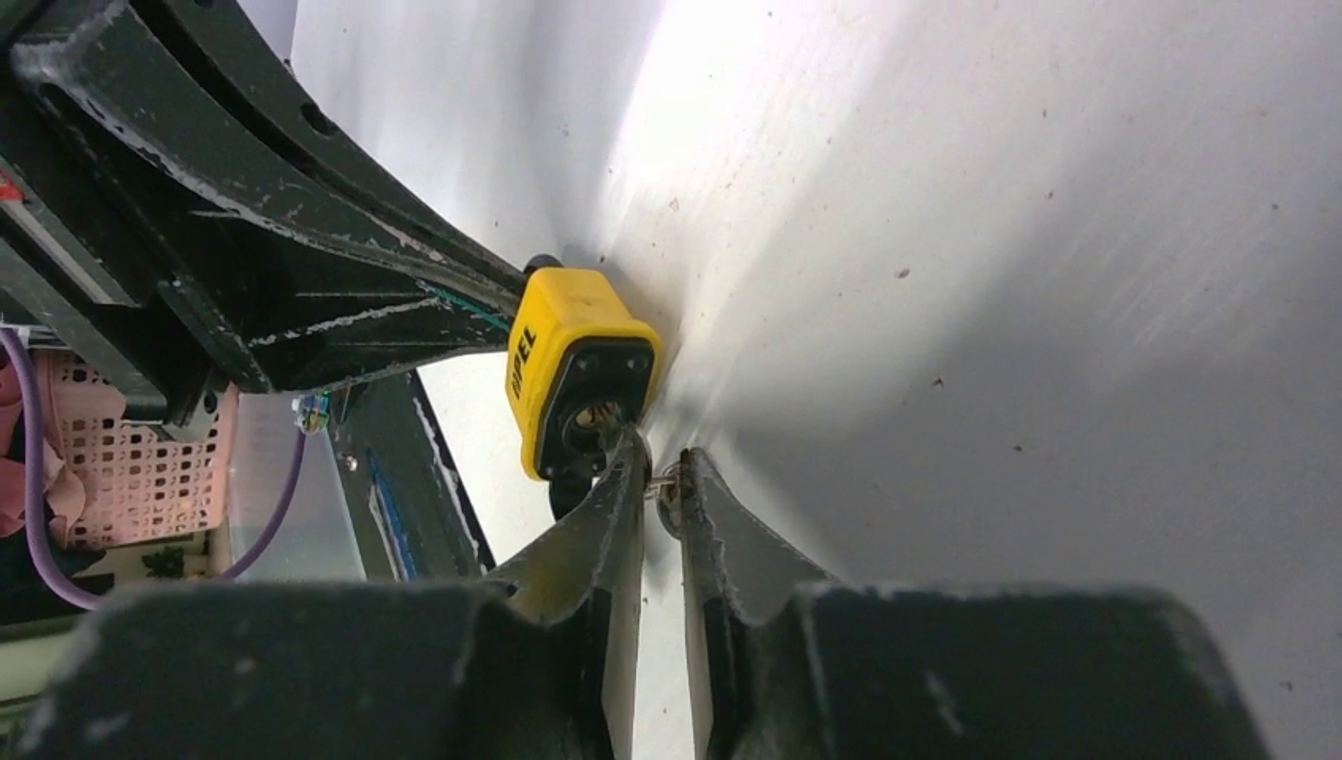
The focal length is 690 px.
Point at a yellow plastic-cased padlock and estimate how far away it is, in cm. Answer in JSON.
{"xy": [584, 352], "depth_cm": 15.8}
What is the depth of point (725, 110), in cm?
15.8
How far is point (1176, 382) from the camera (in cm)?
8.9
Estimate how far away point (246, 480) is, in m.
0.728
